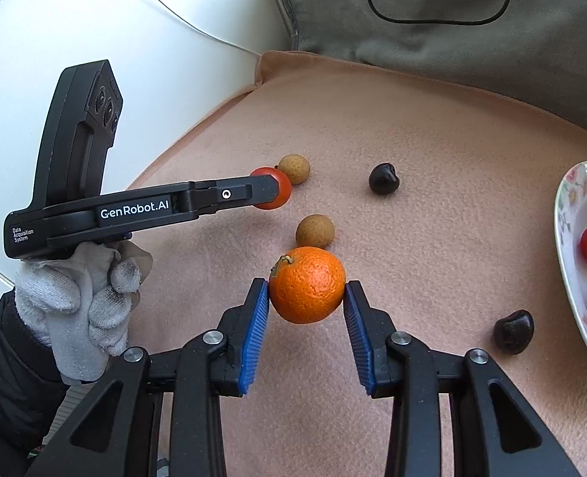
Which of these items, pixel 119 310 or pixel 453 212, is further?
pixel 453 212

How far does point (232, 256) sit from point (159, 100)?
26.4 cm

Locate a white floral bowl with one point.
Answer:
(571, 244)

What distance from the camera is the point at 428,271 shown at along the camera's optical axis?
0.498ft

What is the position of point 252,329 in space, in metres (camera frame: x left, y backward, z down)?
(0.014, -0.087, 0.031)

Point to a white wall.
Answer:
(107, 31)

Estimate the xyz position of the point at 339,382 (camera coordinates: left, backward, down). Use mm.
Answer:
(-24, -132, 81)

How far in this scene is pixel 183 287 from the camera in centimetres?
20.5

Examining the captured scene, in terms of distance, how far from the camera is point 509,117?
0.597 feet

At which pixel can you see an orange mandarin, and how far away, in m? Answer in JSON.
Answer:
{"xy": [306, 285], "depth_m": 0.110}

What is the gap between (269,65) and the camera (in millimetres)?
362

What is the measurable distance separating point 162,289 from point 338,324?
0.495 ft

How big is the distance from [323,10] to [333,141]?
0.746ft

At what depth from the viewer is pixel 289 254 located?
12.5 cm

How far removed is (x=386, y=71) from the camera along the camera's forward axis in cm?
28.1

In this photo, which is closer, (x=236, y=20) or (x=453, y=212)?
(x=453, y=212)

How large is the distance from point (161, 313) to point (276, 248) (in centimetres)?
11.1

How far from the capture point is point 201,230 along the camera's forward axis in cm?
23.6

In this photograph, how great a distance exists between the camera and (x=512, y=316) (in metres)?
0.105

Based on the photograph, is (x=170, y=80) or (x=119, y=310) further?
(x=170, y=80)
